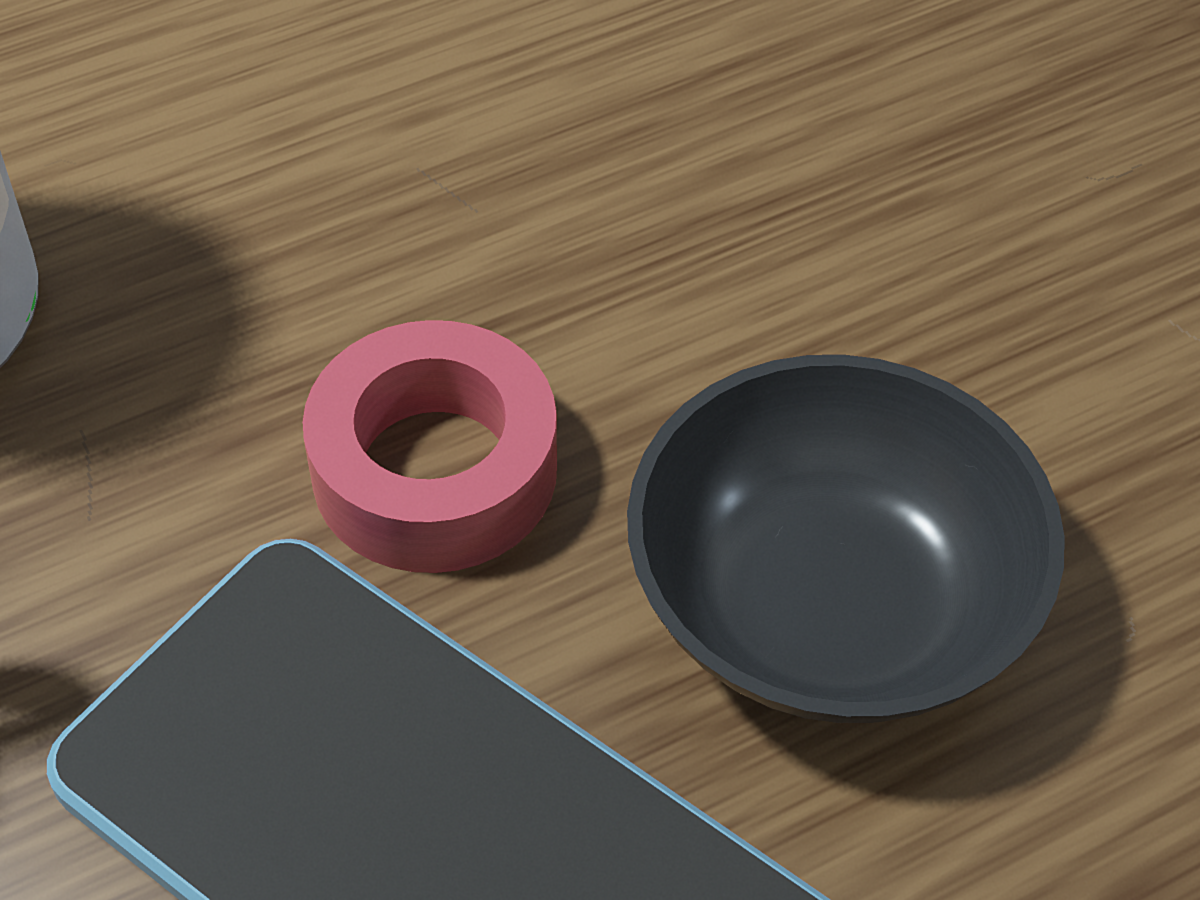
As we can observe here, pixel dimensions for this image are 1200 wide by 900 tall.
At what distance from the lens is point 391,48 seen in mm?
524

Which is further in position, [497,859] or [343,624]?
[343,624]

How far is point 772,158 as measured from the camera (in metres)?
0.502

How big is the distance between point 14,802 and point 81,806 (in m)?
0.018

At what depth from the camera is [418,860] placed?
382 mm

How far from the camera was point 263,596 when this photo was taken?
417 millimetres

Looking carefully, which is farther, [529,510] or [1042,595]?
[529,510]

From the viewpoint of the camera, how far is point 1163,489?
444 millimetres

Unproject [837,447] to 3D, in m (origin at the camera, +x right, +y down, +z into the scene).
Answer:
(0.051, -0.001, 0.437)

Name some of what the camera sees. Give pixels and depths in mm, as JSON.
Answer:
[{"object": "bowl", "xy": [845, 537], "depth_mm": 431}]

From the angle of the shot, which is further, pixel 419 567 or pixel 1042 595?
pixel 419 567

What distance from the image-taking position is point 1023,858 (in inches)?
15.46

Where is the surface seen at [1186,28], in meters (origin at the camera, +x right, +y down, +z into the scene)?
(0.152, -0.109, 0.531)

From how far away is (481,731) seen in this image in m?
0.399

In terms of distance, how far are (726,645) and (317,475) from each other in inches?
3.59

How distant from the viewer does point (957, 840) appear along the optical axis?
15.54 inches

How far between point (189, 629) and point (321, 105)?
15.9 cm

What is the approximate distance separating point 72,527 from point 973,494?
190mm
